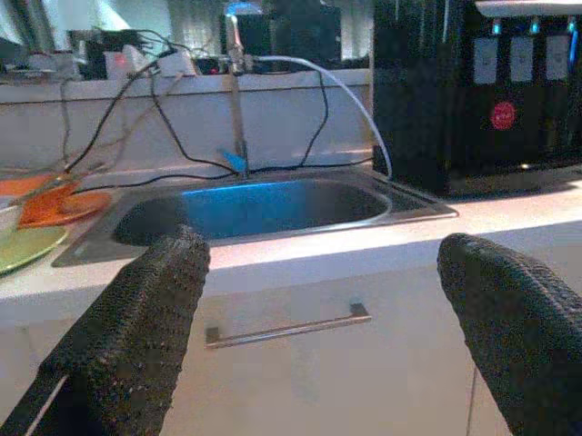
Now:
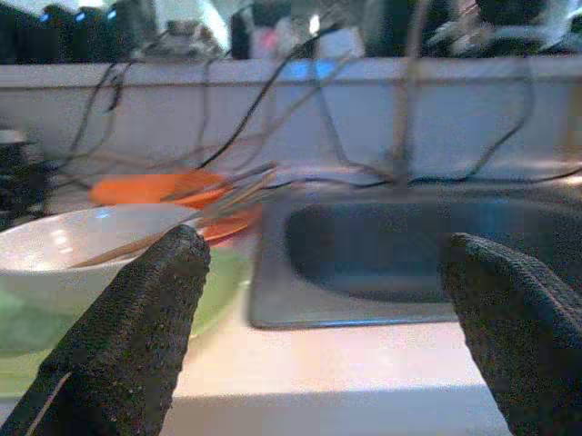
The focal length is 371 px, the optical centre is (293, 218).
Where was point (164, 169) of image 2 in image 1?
[35, 174]
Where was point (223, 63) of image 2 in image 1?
[76, 83]
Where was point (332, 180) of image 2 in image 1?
[185, 174]
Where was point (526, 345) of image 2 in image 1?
on the gripper
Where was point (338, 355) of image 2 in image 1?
[100, 273]
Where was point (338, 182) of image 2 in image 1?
[190, 175]
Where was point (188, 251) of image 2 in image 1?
on the gripper
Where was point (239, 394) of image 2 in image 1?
[24, 297]
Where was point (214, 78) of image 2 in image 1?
[70, 95]
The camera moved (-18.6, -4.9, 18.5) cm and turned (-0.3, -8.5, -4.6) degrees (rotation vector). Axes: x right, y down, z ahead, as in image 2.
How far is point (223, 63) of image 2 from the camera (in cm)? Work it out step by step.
Match in image 1: (76, 83)
Lens distortion: small
Without the rotation = (76, 83) rotated by (0.3, 8.5, 4.6) degrees = (155, 76)
Disparity in x = 155 - 223 = -68 px
Pixels from centre = 155 - 293 = -138 px
Depth = (focal length * move right - pixels from centre * move ahead) / disparity = (371 * (-18.6) - (-138) * 18.5) / (-68) = (-6900.6 - (-2553)) / (-68) = -4347.6 / (-68) = 63.9 cm
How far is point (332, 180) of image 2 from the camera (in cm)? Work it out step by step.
Match in image 1: (185, 174)
Lens distortion: small
Without the rotation = (185, 174) rotated by (0.3, 8.5, 4.6) degrees = (246, 167)
Disparity in x = 246 - 332 = -86 px
Pixels from centre = 246 - 293 = -47 px
Depth = (focal length * move right - pixels from centre * move ahead) / disparity = (371 * (-18.6) - (-47) * 18.5) / (-86) = (-6900.6 - (-869.5)) / (-86) = -6031.1 / (-86) = 70.1 cm
